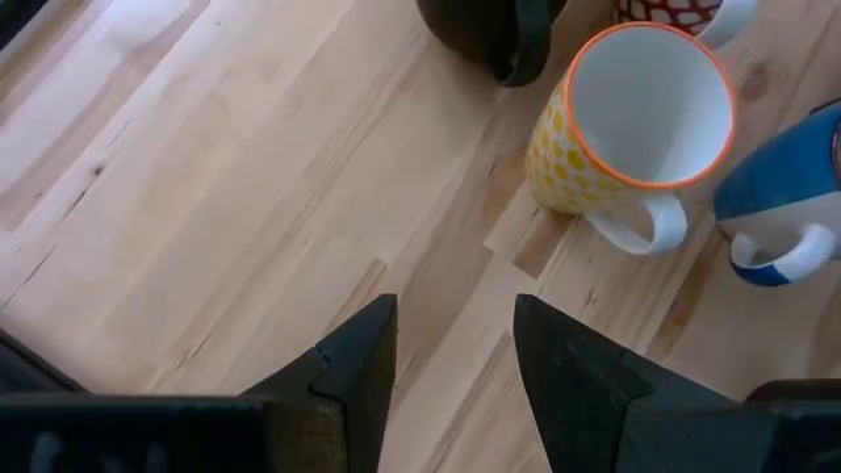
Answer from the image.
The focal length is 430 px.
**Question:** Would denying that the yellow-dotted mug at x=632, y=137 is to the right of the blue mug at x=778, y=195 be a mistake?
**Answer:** no

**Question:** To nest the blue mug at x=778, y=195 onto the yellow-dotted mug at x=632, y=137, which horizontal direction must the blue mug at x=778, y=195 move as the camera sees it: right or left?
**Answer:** left

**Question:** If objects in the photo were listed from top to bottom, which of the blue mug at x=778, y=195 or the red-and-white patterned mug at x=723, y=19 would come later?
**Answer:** the blue mug

